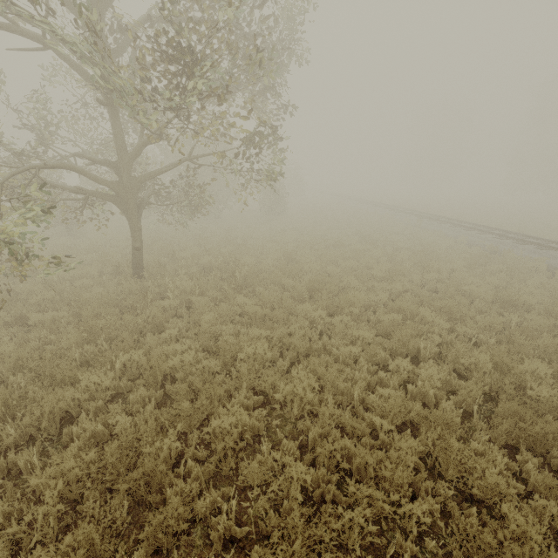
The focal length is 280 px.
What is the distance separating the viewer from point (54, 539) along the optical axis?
3.18 metres

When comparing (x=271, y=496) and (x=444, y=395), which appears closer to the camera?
(x=271, y=496)

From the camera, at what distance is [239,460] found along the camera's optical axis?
4145 mm

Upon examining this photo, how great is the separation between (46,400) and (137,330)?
104 inches

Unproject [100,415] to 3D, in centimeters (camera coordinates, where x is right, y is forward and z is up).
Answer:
(-278, 435, -213)

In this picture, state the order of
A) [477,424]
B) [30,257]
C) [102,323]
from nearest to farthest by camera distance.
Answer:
[477,424], [30,257], [102,323]

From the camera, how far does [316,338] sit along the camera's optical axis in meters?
6.46

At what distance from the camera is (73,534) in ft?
10.7

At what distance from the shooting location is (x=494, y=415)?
4.83 m

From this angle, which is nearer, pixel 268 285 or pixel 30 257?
pixel 30 257

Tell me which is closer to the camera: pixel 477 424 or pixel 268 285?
pixel 477 424

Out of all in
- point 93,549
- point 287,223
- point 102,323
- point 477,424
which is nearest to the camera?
point 93,549

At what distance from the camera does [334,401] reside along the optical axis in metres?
4.91

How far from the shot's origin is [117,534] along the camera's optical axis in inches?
129

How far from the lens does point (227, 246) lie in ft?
43.6

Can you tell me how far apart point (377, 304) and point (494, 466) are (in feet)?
16.9

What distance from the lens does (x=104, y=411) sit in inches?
176

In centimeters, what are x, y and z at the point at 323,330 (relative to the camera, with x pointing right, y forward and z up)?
(120, 747, -139)

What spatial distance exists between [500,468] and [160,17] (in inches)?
486

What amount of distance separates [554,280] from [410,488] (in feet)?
37.9

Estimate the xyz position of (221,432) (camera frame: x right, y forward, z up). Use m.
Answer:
(-0.91, 4.43, -2.44)
